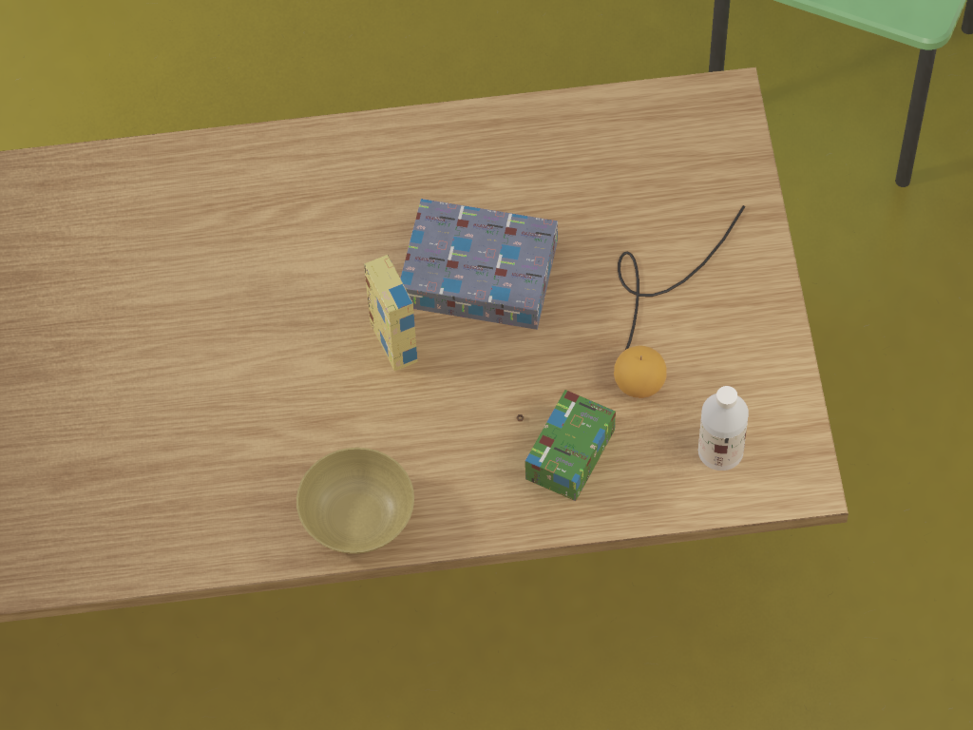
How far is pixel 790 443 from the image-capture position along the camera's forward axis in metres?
4.268

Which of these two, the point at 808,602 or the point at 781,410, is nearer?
the point at 781,410

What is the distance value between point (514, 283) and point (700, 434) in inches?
14.97

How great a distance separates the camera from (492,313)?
14.293 feet

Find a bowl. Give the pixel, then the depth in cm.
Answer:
(355,500), 422.9 cm

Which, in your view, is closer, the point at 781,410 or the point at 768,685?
the point at 781,410

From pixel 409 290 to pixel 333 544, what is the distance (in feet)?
1.396

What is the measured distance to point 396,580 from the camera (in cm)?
495.2

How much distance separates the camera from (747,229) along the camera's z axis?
14.619 ft

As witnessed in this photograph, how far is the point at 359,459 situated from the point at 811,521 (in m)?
0.672

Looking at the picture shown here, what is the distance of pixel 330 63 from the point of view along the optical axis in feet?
18.040

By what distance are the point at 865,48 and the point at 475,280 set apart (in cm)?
144.2

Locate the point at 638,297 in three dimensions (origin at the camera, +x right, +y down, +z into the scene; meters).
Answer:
(0.232, -0.104, 4.393)

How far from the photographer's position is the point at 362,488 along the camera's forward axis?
13.903 feet

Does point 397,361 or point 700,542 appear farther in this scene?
point 700,542

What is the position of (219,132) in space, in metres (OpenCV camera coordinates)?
(-0.424, -0.370, 4.565)

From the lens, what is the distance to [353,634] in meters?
4.903

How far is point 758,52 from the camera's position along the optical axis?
549.2 centimetres
